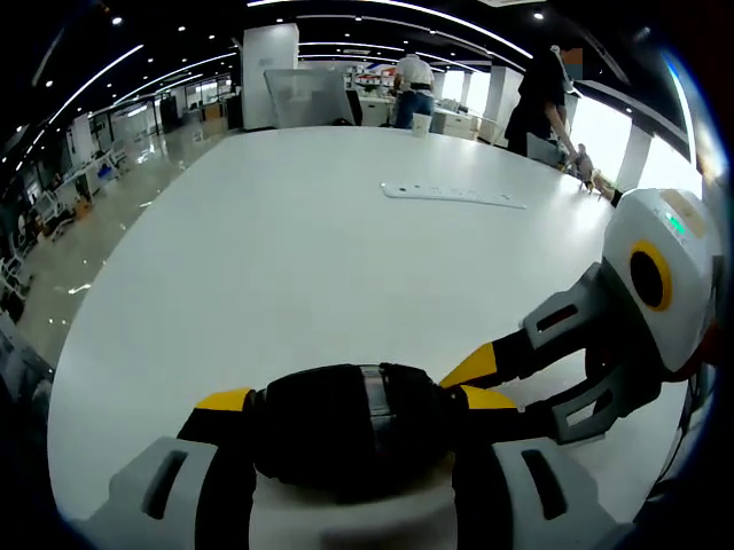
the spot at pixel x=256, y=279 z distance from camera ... 0.22 m.
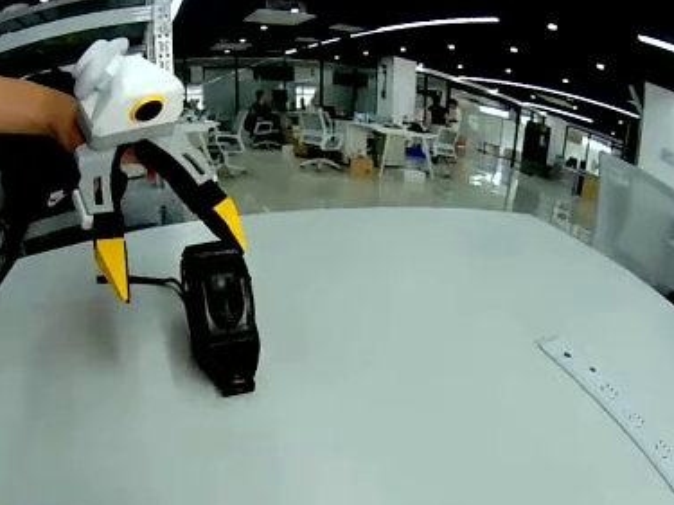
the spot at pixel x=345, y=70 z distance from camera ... 5.56 m.
